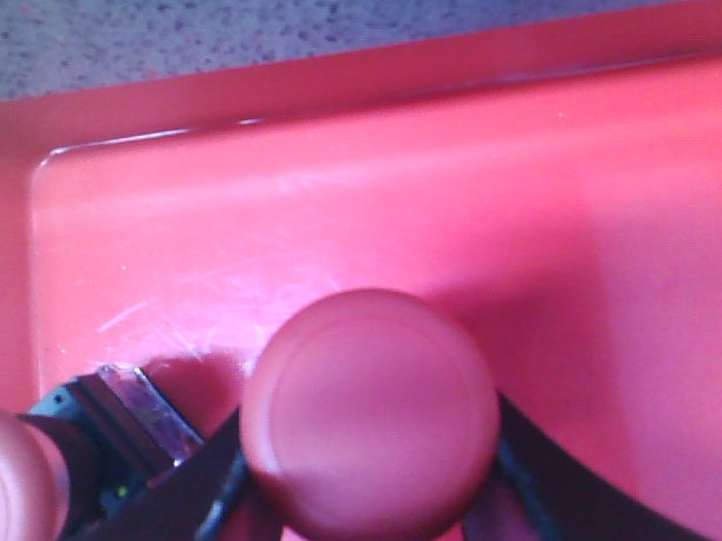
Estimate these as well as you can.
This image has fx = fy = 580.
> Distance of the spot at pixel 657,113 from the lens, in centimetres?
17.5
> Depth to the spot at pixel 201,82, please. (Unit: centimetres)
15.1
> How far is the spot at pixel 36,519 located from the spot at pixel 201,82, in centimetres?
10.5
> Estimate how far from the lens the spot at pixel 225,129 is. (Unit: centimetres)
18.2
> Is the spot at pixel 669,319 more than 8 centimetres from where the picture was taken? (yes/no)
Yes
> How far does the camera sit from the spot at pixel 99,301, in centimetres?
17.9
